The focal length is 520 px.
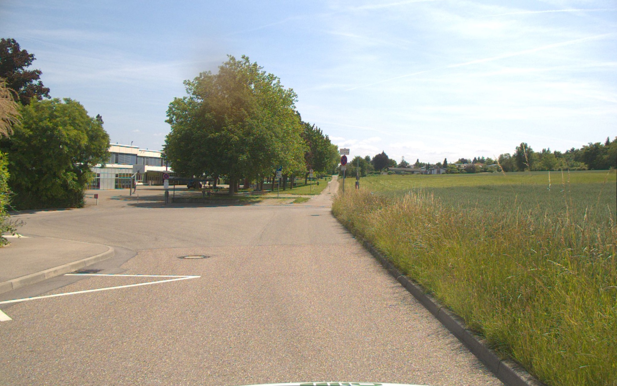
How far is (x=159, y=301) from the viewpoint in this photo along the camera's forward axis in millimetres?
7040

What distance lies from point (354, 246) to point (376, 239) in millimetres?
1328

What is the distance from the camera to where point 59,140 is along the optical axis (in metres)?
40.4

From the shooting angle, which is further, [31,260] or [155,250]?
[155,250]

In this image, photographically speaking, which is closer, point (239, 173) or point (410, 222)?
point (410, 222)

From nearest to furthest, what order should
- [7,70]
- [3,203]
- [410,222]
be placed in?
[410,222] → [3,203] → [7,70]

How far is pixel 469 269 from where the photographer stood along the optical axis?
273 inches

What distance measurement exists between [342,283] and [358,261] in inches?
111

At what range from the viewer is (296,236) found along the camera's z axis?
17478 millimetres

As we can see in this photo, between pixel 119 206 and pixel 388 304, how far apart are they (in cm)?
4608

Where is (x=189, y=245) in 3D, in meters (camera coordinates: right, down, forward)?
(-3.69, 1.59, 15.40)

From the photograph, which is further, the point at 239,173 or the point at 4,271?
the point at 239,173

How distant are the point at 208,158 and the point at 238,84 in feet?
67.9

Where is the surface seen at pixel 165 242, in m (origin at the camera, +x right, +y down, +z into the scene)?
(-4.79, 1.63, 16.79)

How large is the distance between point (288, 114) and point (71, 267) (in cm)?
5775

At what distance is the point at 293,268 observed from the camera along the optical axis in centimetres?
1034

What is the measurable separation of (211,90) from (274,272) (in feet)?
179

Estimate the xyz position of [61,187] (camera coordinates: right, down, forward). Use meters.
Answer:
(-21.73, -0.17, 44.67)

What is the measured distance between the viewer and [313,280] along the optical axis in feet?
29.2

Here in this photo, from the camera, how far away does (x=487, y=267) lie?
6.38m

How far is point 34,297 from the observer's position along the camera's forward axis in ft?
23.6

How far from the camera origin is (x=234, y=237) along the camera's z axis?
17.8m

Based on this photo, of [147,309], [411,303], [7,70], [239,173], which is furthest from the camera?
[239,173]
